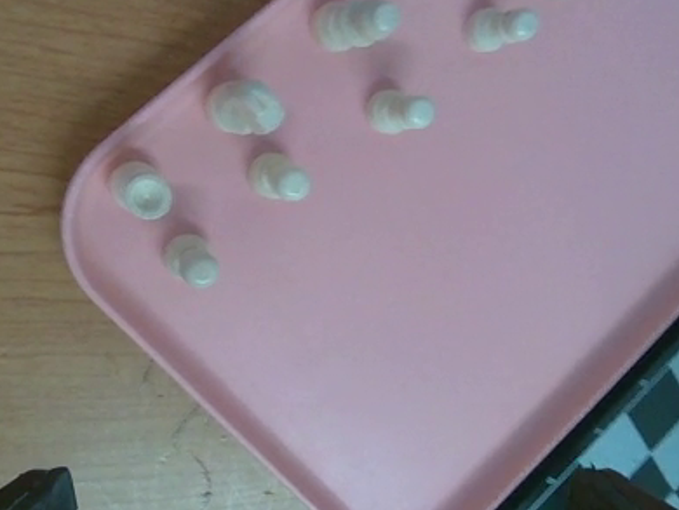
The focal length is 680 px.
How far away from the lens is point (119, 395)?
9.16 inches

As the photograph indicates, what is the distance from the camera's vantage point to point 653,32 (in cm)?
29.6

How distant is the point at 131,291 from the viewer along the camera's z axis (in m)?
0.224

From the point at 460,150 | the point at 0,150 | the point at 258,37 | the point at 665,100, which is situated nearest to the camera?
the point at 0,150

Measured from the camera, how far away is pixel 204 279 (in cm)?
21.3

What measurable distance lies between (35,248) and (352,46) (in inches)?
4.74

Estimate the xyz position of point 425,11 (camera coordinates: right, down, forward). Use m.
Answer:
(0.031, -0.089, 0.250)

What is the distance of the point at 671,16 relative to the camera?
0.298m

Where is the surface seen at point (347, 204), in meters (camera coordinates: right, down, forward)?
(0.003, -0.018, 0.252)

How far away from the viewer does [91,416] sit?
9.05 inches

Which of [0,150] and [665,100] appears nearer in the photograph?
[0,150]

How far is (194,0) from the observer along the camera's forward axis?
21.9 cm

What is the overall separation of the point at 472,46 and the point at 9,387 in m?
0.204

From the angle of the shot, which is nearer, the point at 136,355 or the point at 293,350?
the point at 136,355

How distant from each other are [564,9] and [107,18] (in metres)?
0.176

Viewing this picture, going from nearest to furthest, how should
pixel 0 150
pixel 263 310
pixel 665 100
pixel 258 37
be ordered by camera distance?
pixel 0 150 < pixel 258 37 < pixel 263 310 < pixel 665 100

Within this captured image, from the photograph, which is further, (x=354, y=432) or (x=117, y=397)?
(x=354, y=432)

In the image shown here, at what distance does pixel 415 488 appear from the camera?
29.1cm

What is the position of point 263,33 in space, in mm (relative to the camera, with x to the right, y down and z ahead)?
(-25, -73, 226)

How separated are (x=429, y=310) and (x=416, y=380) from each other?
1.16 inches

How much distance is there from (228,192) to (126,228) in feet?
0.119

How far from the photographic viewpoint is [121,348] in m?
0.230
